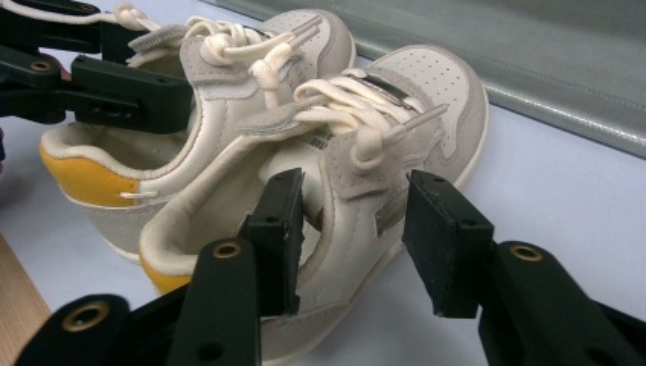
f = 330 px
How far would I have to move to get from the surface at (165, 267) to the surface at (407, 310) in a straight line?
91 millimetres

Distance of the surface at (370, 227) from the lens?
88 millimetres

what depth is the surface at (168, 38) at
127 millimetres

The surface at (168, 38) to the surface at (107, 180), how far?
60 millimetres

